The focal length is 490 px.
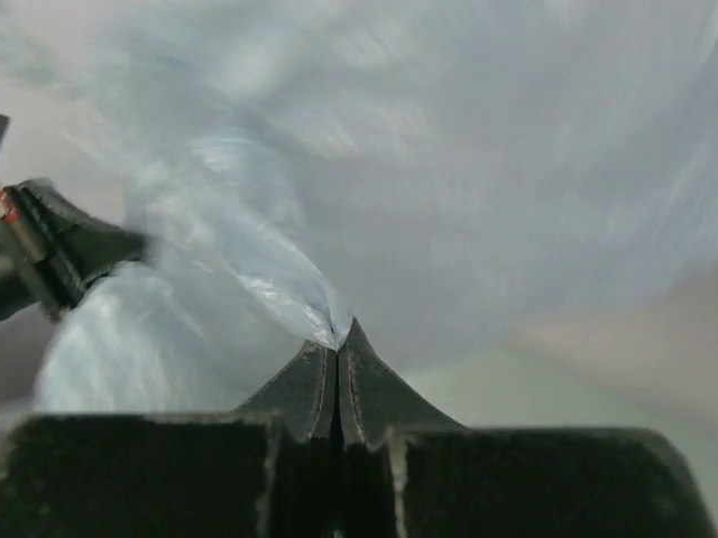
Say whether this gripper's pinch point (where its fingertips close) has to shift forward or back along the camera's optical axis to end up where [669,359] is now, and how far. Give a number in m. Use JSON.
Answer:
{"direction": "forward", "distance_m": 0.500}

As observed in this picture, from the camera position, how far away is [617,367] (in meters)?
0.699

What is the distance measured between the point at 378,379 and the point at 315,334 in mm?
31

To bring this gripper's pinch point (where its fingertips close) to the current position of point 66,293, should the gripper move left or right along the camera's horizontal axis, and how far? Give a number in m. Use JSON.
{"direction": "left", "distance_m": 0.191}

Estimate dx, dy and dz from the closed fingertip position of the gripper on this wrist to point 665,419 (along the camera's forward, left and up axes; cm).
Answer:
(47.2, -39.5, -17.4)

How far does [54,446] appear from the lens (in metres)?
0.031

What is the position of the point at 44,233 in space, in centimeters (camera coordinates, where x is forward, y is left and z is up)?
(30.8, 20.7, 2.3)

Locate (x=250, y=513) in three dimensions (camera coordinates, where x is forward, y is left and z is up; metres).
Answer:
(0.030, 0.007, -0.015)

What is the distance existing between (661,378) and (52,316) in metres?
0.722

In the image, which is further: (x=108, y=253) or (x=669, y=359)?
(x=669, y=359)

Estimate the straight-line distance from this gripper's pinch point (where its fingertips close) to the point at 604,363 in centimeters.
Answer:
67.4

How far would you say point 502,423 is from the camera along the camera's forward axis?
652mm

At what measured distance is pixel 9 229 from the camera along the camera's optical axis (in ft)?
0.967

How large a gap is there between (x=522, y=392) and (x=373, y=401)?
26.23 inches

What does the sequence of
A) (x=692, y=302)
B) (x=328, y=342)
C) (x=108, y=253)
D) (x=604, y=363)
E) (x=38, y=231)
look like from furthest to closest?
(x=604, y=363) → (x=692, y=302) → (x=108, y=253) → (x=38, y=231) → (x=328, y=342)

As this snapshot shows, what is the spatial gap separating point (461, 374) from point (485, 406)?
0.206 feet

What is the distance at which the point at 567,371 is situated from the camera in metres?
0.706

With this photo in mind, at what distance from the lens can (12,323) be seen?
636 mm

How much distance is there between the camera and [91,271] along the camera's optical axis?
330mm

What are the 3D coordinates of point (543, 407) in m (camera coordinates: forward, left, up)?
(0.665, -0.250, -0.189)

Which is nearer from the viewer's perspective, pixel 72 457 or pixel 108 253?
pixel 72 457

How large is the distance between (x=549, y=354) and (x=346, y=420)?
28.69 inches

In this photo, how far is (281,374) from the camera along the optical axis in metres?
0.096

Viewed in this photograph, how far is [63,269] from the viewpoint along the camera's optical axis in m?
0.316

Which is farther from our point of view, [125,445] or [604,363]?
[604,363]

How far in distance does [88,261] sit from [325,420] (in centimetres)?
31.4

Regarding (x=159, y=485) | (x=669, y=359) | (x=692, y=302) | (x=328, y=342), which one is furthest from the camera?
(x=669, y=359)
